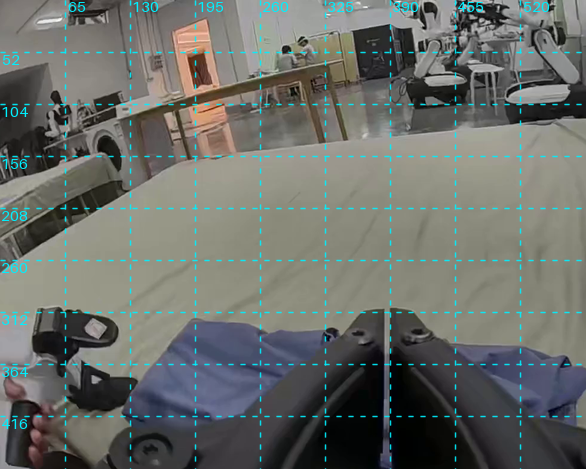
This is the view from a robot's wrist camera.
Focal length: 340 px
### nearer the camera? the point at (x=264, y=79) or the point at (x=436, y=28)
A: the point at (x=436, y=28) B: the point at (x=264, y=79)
B

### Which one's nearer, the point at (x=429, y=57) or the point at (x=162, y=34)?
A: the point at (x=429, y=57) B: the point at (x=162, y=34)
A

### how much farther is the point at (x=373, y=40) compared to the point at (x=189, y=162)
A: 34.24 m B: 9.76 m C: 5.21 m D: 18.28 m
C

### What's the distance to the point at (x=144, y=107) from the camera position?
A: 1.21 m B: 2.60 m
B

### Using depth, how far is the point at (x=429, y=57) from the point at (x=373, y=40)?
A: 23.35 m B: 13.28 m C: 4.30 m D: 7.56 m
C

